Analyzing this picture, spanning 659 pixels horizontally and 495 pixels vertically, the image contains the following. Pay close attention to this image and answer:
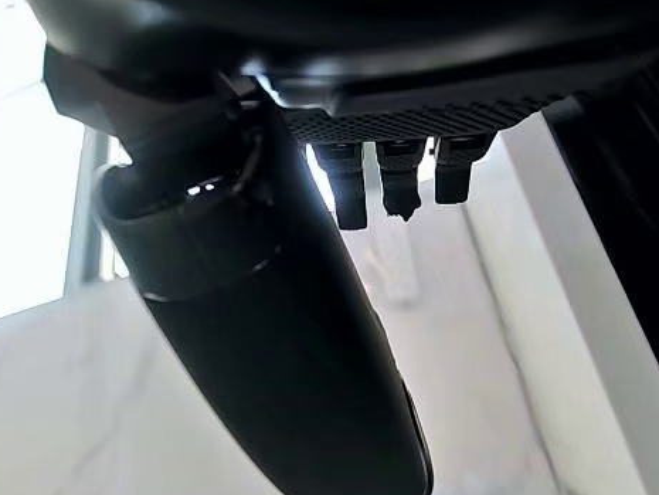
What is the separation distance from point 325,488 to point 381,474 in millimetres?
12

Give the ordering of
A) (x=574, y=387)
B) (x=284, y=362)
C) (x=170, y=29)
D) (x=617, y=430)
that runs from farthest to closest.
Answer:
(x=574, y=387) → (x=617, y=430) → (x=284, y=362) → (x=170, y=29)

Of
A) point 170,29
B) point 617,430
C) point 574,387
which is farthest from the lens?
point 574,387

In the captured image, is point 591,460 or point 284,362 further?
point 591,460

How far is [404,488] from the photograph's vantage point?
0.090 meters

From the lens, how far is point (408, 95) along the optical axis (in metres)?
0.064

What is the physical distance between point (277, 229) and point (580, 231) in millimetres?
366

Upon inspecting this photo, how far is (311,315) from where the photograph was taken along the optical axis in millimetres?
71

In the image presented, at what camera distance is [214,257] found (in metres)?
0.065

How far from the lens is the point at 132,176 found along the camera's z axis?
0.064 metres

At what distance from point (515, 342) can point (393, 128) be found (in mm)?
726

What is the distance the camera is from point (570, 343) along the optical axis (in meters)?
0.375

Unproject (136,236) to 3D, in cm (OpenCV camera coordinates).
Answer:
(-2.8, -0.2, 6.3)

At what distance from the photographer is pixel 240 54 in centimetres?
5.5

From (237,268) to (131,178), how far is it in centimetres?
2.0

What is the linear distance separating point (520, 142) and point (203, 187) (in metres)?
0.414

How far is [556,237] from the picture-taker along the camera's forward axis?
365 mm

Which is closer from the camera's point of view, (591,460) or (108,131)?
(108,131)

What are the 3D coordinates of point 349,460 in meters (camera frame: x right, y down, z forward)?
(0.004, 0.041, 0.083)

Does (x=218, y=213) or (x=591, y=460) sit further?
(x=591, y=460)

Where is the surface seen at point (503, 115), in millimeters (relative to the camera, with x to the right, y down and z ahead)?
(30, -23, 74)

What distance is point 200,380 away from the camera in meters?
0.076

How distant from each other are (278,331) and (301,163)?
0.090ft
